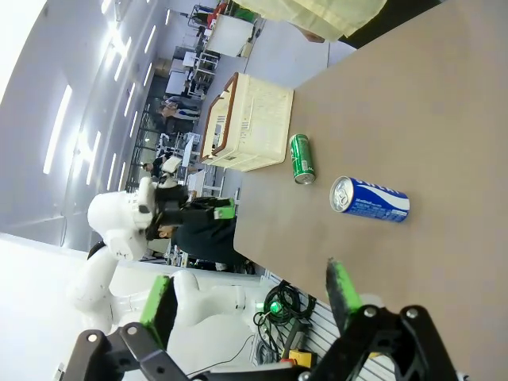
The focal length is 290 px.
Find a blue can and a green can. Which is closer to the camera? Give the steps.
Blue can: at (359, 198), depth ~ 38.1 cm
Green can: at (304, 175), depth ~ 69.7 cm
Compare the depths: 38.1 < 69.7
Closer to the camera: blue can
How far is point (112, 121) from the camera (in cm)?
451.0
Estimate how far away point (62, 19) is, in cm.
193.4
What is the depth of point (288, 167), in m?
0.859
